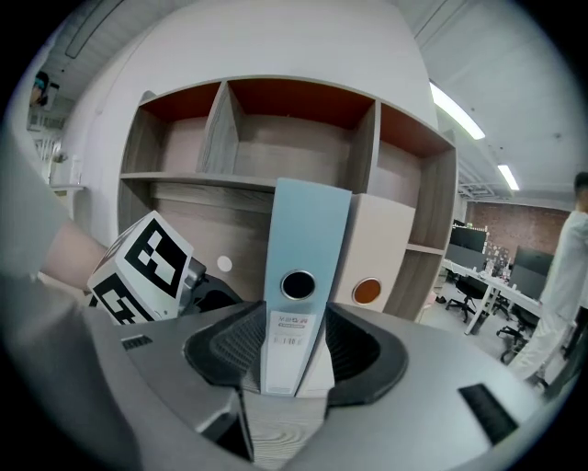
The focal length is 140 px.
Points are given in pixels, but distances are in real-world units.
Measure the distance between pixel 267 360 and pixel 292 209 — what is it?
171mm

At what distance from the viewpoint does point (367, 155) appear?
22.4cm

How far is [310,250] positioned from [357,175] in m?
0.24

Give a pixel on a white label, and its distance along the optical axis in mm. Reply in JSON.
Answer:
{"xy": [289, 332], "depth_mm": 119}

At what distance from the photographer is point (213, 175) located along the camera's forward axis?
208 millimetres

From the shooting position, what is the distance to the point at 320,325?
0.393 feet

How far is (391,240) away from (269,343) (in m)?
0.15

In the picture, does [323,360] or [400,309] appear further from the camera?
[400,309]

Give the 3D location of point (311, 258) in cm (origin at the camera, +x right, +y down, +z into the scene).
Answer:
(1.1, 1.9, 10.3)

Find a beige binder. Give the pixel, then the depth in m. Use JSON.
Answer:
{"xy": [385, 248], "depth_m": 0.107}

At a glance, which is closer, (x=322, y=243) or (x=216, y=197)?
(x=322, y=243)

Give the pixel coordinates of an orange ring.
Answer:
(367, 290)

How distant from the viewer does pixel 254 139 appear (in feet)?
1.05

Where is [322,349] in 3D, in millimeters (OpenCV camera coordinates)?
(29, 128, 127)

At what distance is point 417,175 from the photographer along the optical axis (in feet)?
1.08

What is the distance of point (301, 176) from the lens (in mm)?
339

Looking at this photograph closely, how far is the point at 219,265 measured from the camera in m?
0.38

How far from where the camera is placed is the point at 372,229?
104mm

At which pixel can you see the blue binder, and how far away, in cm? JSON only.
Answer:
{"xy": [308, 234], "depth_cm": 9.9}

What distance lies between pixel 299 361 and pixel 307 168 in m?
0.38

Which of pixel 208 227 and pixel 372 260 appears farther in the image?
pixel 208 227
